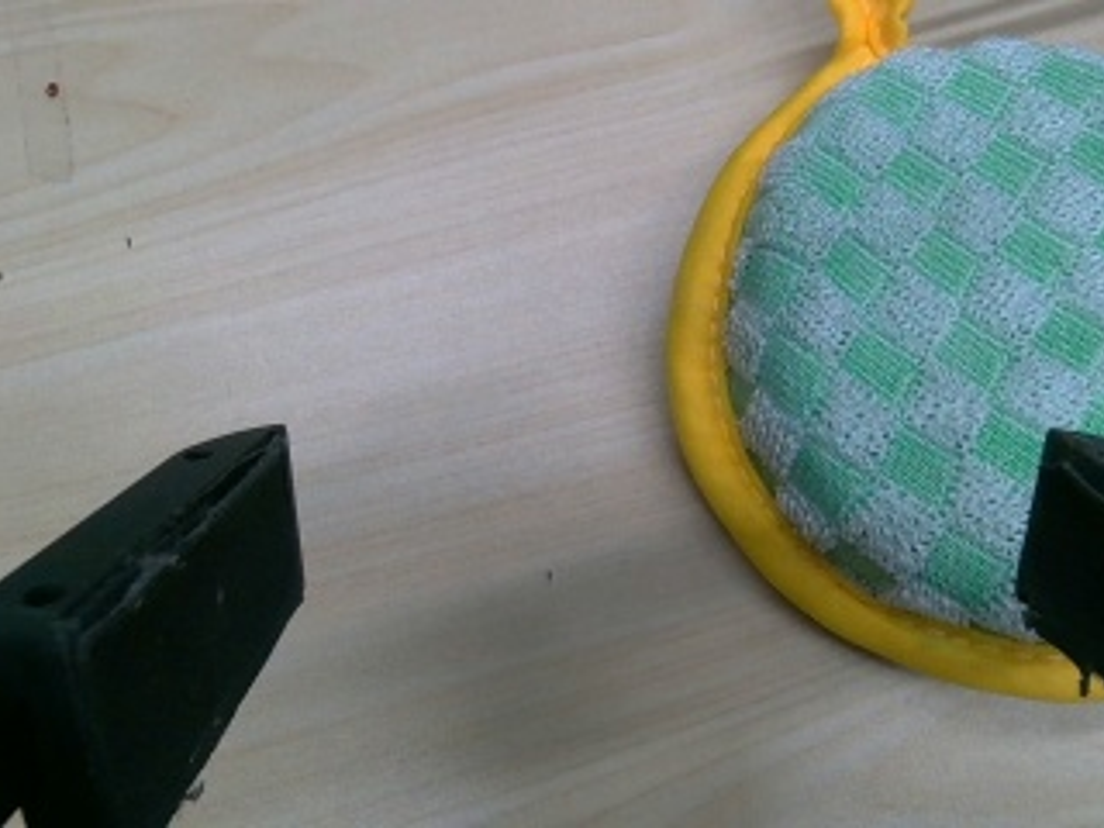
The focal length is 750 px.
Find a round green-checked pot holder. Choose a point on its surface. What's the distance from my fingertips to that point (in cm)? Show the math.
Where the fingertips would meet: at (654, 464), depth ≈ 11.4 cm
Round green-checked pot holder: at (1002, 250), depth ≈ 12.3 cm
Ahead = object depth − fingertip depth = 12.3 − 11.4 = 0.9 cm
Right of the fingertips ≈ 5.9 cm
Down from the fingertips ≈ -3.5 cm
Total distance = √(ahead² + right² + down²) = √(0.9² + 5.9² + (-3.5)²) = 6.9 cm
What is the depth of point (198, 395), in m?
0.145
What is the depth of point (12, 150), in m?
0.159
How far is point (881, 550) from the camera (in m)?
0.115
